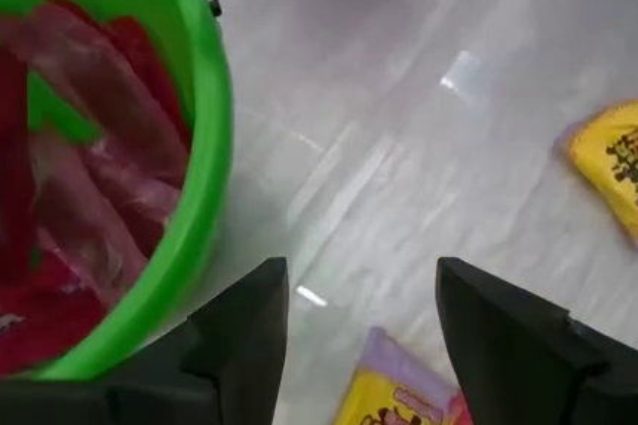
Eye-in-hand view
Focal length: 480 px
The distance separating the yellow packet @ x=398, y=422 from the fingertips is 12.7 centimetres.
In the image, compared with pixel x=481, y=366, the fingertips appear higher.
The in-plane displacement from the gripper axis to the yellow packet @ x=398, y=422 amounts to 2.4 centimetres right and 10.5 centimetres down.
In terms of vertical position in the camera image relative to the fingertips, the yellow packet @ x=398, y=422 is further down.
